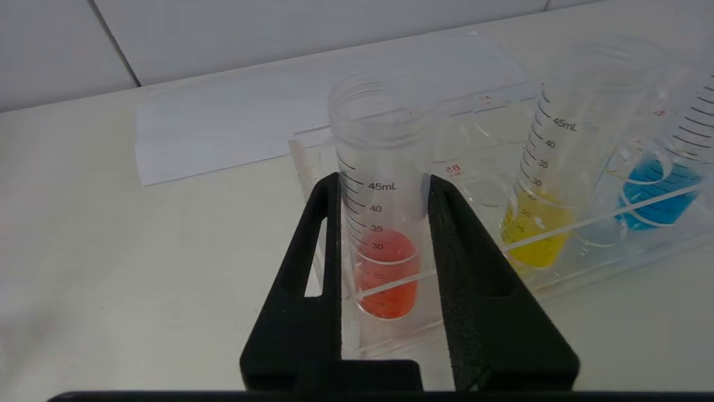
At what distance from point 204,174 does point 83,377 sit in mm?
128

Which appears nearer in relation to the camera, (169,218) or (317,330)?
(317,330)

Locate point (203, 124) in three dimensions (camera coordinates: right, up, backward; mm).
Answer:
(-111, 55, -267)

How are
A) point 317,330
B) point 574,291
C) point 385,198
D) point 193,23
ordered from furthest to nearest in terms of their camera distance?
point 193,23 → point 574,291 → point 385,198 → point 317,330

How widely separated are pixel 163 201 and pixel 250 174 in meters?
0.057

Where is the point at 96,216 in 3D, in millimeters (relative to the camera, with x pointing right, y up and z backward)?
(-161, -12, -223)

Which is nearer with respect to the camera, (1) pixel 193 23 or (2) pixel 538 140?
(2) pixel 538 140

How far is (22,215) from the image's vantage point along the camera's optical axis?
0.224 meters

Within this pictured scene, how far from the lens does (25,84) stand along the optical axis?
0.273 metres

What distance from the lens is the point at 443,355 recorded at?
0.577 ft

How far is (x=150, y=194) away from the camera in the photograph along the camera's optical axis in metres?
0.233

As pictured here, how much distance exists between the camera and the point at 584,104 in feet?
0.370

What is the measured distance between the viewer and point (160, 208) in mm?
227

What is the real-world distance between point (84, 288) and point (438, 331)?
0.631ft

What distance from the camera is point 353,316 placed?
0.184 metres

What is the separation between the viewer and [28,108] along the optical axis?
286mm

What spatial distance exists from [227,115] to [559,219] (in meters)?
0.232
